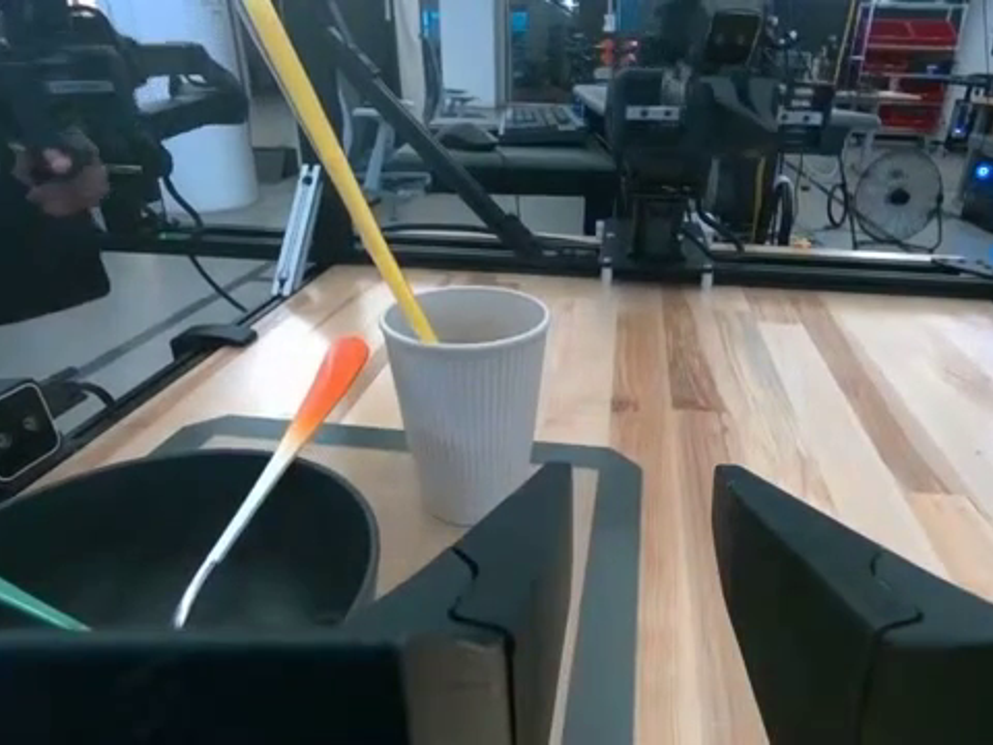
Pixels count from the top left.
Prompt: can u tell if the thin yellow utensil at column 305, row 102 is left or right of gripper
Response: I'd say left.

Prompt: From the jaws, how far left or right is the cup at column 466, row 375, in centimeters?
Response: 6.2 cm left or so.

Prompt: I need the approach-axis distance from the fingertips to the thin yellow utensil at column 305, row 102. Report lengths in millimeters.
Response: About 133 mm along the axis.

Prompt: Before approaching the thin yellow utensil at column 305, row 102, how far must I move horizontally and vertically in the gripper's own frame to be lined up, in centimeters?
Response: Move the gripper 9.8 cm left and 6.3 cm up.

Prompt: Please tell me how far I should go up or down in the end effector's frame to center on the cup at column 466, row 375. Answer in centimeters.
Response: For the arm to point straight at the cup at column 466, row 375, its up/down shift in the gripper frame is 4.8 cm down.

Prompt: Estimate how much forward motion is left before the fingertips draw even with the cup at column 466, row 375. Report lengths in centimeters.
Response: Approx. 18.3 cm.

